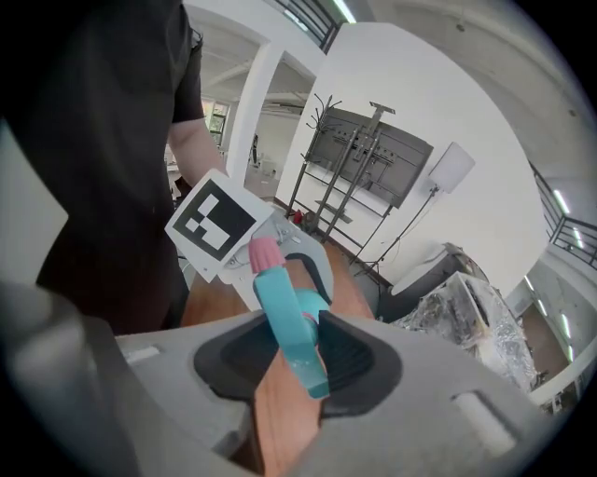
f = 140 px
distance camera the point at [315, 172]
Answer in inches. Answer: Around 65.7 inches.
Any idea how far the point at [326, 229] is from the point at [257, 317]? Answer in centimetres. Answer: Looks like 185.3 centimetres.
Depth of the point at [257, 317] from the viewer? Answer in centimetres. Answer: That's 8.8 centimetres.
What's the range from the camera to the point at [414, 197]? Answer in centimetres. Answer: Approximately 114.2 centimetres.
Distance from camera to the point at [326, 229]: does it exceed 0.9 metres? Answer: yes
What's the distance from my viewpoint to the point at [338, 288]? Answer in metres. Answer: It's roughly 0.508 metres from the lens.
